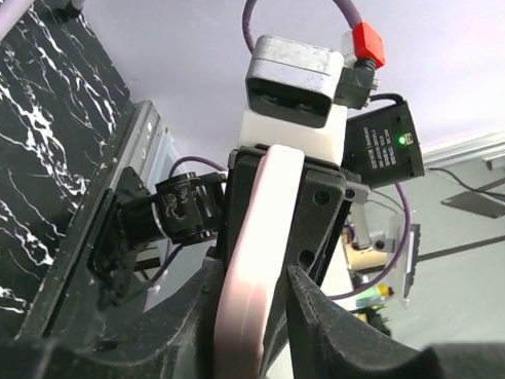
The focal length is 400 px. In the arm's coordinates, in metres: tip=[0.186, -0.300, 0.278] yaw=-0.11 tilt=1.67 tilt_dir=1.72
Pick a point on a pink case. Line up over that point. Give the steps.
Pink case: pixel (258, 258)
Spot straight below the gripper: left of the picture
Gap right in the picture ~ -0.021 m, after correcting for the viewing angle (in raw pixels, the point is right of the landing spot)
Gap up in the picture ~ -0.020 m
Picture right, in the arm's axes = (cos(yaw), sin(yaw)) = (cos(-0.11), sin(-0.11)) = (0.994, -0.110)
Picture up, in the arm's axes = (-sin(yaw), cos(yaw)) = (0.110, 0.994)
Move = gap right * picture right + gap up * picture up = -0.021 * (0.994, -0.110) + (-0.020) * (0.110, 0.994) = (-0.023, -0.018) m
Target = tip + move = (0.186, -0.300) + (-0.023, -0.018) = (0.163, -0.318) m
Length of the move = sqrt((-0.023)**2 + (-0.018)**2) = 0.029 m
Lined up before the move (within 0.02 m)? 0.029 >= 0.02, so no
